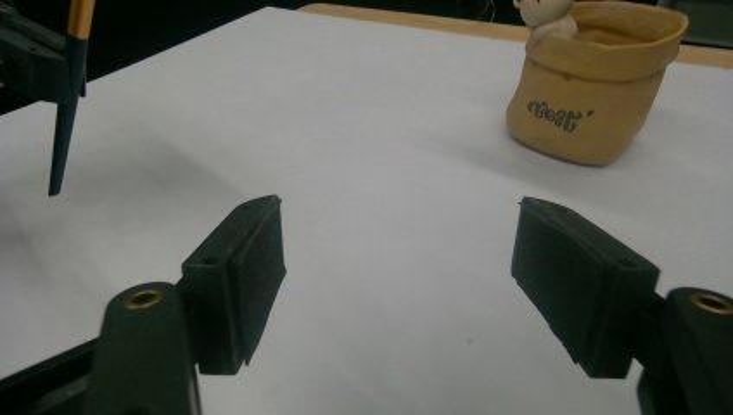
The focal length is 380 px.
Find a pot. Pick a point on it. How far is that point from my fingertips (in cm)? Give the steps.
Where the fingertips would meet: pixel (395, 236), depth ≈ 11.2 cm
Pot: pixel (593, 82), depth ≈ 20.2 cm
Forward = object depth − fingertip depth = 20.2 − 11.2 = 9.0 cm
Right of the fingertips ≈ 11.5 cm
Down from the fingertips ≈ -7.7 cm
Straight-line distance = √(forward² + right² + down²) = √(9.0² + 11.5² + (-7.7)²) = 16.5 cm
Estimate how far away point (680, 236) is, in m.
0.192
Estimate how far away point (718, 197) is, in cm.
20.7
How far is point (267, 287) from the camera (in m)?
0.088
